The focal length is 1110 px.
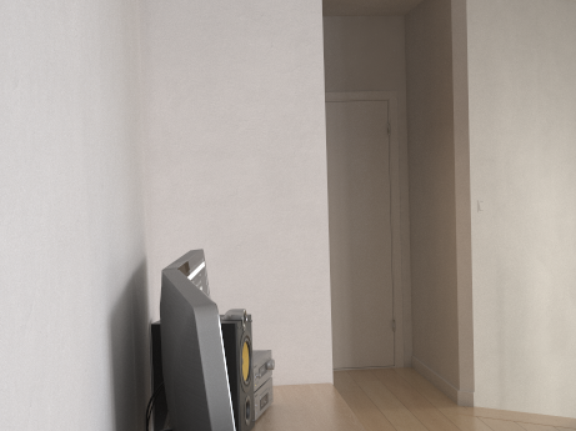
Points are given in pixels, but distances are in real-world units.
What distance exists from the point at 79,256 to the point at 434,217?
6505 millimetres

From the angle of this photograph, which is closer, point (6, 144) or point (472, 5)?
point (6, 144)

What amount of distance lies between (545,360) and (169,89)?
4.73 meters

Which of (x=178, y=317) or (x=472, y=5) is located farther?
(x=472, y=5)

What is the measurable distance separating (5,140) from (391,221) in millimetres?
7794

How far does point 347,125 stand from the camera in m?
8.46

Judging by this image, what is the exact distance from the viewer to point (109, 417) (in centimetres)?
158

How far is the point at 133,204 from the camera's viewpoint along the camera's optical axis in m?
2.46

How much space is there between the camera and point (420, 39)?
792cm

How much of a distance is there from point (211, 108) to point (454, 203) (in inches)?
138

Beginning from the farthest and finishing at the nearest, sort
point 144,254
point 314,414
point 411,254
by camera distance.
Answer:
1. point 411,254
2. point 314,414
3. point 144,254

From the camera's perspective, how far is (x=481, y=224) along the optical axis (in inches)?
277

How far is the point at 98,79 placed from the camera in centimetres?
162

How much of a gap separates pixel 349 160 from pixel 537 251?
166 centimetres

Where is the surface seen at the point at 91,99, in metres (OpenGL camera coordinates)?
(-0.26, 0.16, -1.50)

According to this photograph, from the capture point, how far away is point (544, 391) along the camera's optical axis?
7.70m

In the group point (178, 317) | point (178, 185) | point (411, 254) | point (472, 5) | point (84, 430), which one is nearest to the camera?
point (84, 430)

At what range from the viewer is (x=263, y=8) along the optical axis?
12.5 ft

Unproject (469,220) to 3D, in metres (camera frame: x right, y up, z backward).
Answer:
(1.14, -0.03, -6.95)

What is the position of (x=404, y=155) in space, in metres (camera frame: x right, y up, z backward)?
(0.89, 0.46, -8.50)

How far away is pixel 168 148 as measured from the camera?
149 inches

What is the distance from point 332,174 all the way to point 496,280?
70.4 inches

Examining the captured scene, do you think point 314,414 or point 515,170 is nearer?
point 314,414
